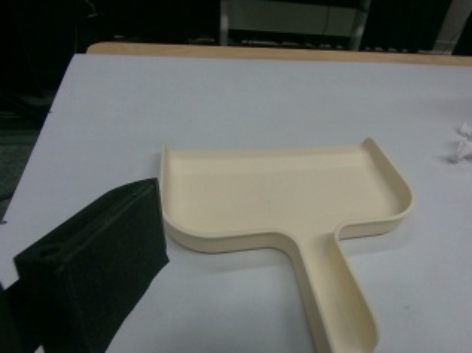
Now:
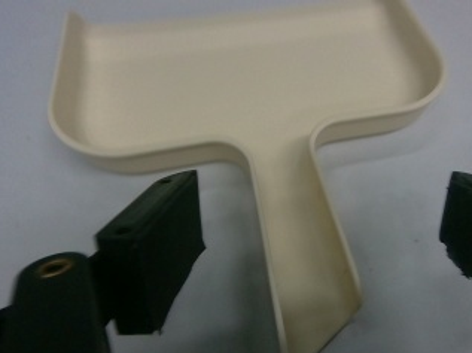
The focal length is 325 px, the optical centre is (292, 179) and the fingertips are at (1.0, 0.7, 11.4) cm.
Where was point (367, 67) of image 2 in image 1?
[362, 190]
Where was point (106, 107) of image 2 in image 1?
[186, 206]
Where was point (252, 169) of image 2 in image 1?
[300, 250]
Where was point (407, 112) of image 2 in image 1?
[393, 220]
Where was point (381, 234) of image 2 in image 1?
[384, 301]
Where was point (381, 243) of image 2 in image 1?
[385, 307]
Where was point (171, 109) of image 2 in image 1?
[233, 210]
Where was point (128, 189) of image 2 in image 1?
[203, 263]
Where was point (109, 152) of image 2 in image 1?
[197, 234]
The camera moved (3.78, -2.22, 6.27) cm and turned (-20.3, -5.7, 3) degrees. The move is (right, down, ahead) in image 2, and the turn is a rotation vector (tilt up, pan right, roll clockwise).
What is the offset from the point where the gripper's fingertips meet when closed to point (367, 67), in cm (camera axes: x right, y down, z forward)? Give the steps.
In image 1: (362, 190)
Lens distortion: small
Without the rotation = (362, 190) rotated by (20.3, 5.7, -3) degrees = (399, 65)
Parallax in x = 399 - 367 = 32 px
Pixels from centre = 399 - 292 = 107 px
Depth = (focal length * move right - pixels from centre * move ahead) / parallax = (325 * 3.78 - 107 * 6.27) / 32 = (1228.5 - 670.89) / 32 = 557.61 / 32 = 17.4 cm
Right of the camera = (x - centre x) * depth / focal length = (367 - 292) * 17.4 / 325 = 4.0 cm
Down from the camera = (y - centre y) * depth / focal length = (67 - 179) * 17.4 / 325 = -6.0 cm
Offset = (right, down, depth) - fingertips = (4.0, -6.0, 17.4) - (1.0, 0.7, 11.4) = (3.0, -6.7, 6.0) cm
Would closing now pinch that exact spot? no
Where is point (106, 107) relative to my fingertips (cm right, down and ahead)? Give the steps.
In image 1: (186, 206)
Lens distortion: small
Without the rotation = (186, 206) rotated by (20.3, 5.7, -3) degrees = (217, 94)
Parallax in x = 217 - 106 = 111 px
Pixels from centre = 217 - 292 = -75 px
Depth = (focal length * move right - pixels from centre * move ahead) / parallax = (325 * 3.78 - (-75) * 6.27) / 111 = (1228.5 - (-470.25)) / 111 = 1698.75 / 111 = 15.3 cm
Right of the camera = (x - centre x) * depth / focal length = (106 - 292) * 15.3 / 325 = -8.8 cm
Down from the camera = (y - centre y) * depth / focal length = (107 - 179) * 15.3 / 325 = -3.4 cm
Offset = (right, down, depth) - fingertips = (-8.8, -3.4, 15.3) - (1.0, 0.7, 11.4) = (-9.8, -4.1, 3.9) cm
Would closing now pinch that exact spot? no
